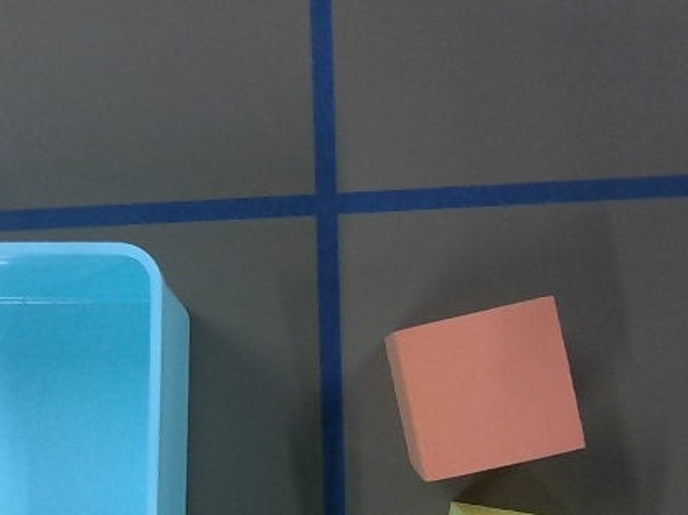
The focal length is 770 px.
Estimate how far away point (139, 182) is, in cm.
36.0
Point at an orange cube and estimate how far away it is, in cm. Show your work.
Pixel: (485, 393)
Edge pixels: (468, 315), (501, 463)
Apparent span = sqrt((501 - 468)^2 + (463 - 315)^2) = 152 px
Actual span ≈ 5.9 cm
Distance from the camera = focal length * actual span / apparent span = 770 * 5.9 / 152 = 29.9 cm
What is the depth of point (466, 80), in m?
0.351
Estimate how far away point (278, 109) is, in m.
0.356
